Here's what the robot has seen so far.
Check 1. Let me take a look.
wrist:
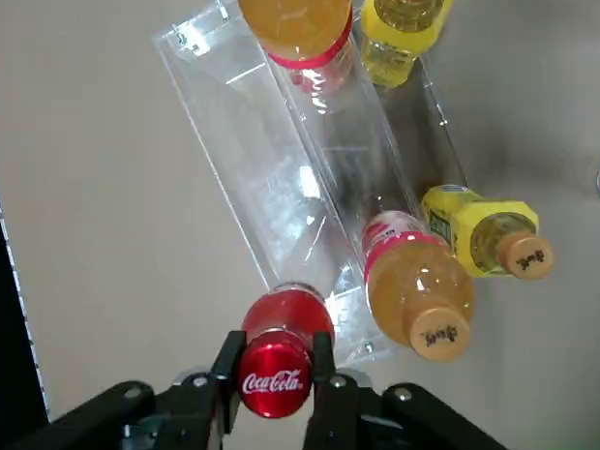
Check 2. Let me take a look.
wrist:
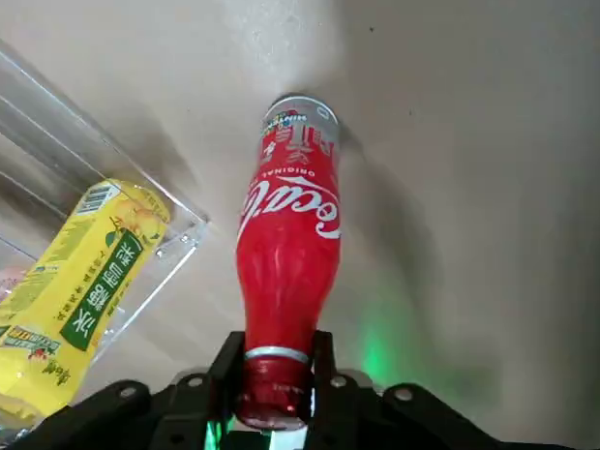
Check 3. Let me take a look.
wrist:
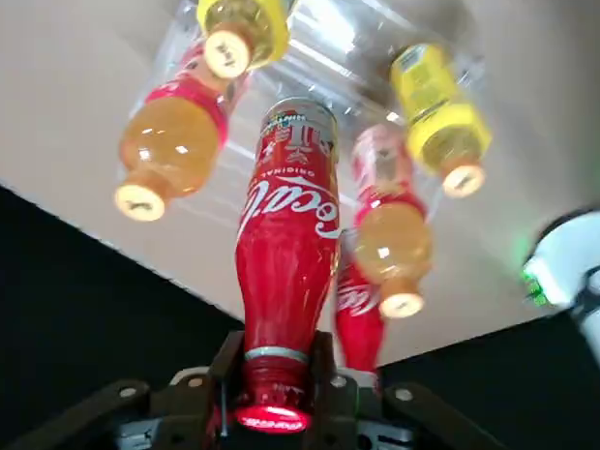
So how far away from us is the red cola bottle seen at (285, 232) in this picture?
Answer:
It's roughly 15.4cm from the lens.
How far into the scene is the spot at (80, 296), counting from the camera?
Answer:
66.4cm.
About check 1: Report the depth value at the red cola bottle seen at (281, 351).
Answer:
About 12.4cm from the camera.
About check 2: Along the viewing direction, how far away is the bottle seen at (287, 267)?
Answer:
Roughly 14.5cm.
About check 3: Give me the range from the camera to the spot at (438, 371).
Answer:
Looks like 87.8cm.
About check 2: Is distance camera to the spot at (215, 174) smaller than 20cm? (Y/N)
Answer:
N
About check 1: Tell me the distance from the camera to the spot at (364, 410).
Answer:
Depth: 10.1cm.
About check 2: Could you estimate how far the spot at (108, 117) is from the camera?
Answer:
Looks like 27.8cm.
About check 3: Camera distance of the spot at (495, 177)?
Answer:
About 54.2cm from the camera.
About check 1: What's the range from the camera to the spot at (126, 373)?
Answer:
That's 56.3cm.
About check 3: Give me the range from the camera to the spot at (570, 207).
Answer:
56.7cm.
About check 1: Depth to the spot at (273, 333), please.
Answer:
I'd say 13.1cm.
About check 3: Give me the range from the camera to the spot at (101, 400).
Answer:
10.0cm.
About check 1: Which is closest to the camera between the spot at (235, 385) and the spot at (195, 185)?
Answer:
The nearer one is the spot at (235, 385).
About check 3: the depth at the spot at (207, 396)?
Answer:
Depth: 10.1cm.
